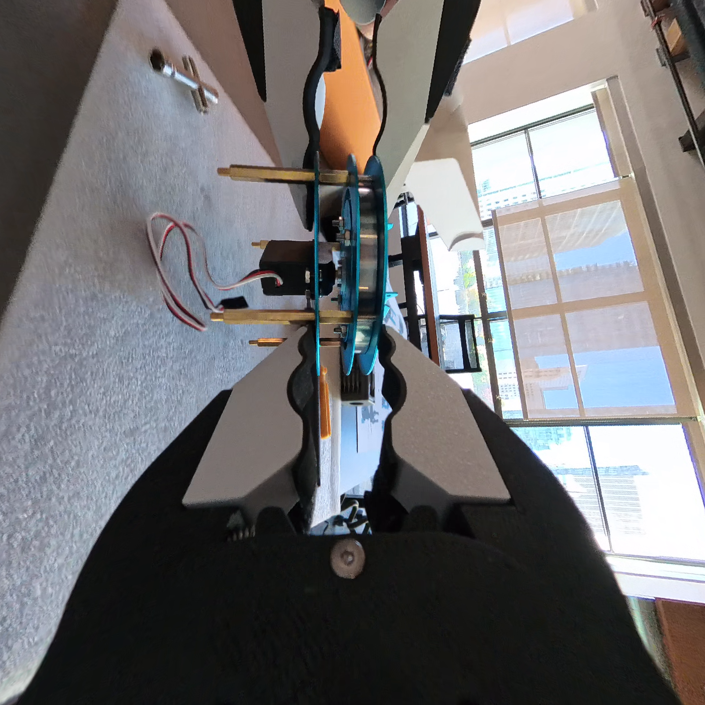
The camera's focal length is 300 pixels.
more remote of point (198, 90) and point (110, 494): point (198, 90)
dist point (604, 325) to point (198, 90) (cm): 395.3
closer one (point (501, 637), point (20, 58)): point (501, 637)
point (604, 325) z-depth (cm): 306.1
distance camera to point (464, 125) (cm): 71.1
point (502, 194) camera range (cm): 372.1
